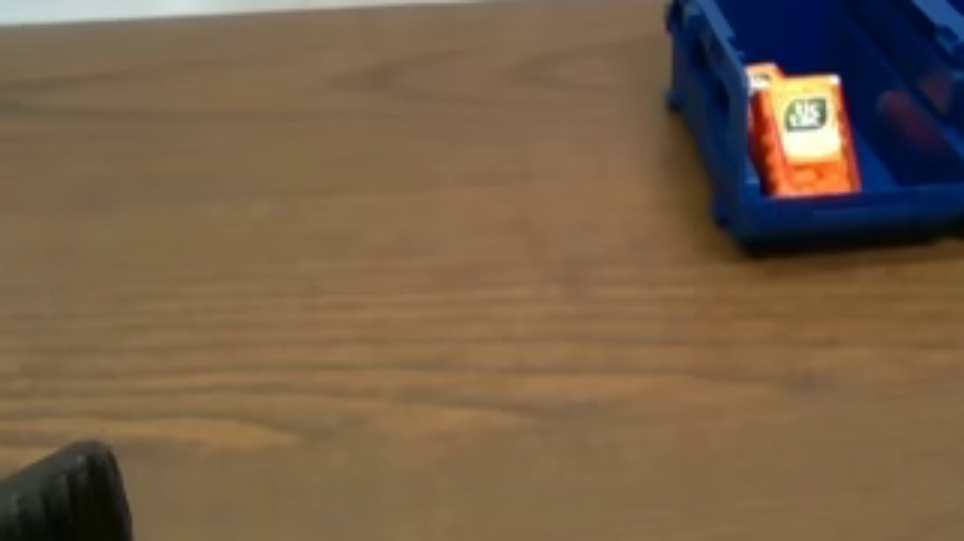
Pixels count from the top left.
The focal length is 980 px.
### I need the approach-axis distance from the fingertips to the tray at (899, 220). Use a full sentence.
Along the gripper's pointing direction, the tray at (899, 220) lies ahead of the fingertips by 26.9 centimeters.

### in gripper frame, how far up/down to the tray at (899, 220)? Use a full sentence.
The TCP, moving up or down in the end effector's frame to center on the tray at (899, 220), needs to go 12.1 centimeters down.

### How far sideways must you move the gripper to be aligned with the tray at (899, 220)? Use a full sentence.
Seen from the wrist camera, the tray at (899, 220) is offset from the fingertips by 11.0 centimeters to the right.

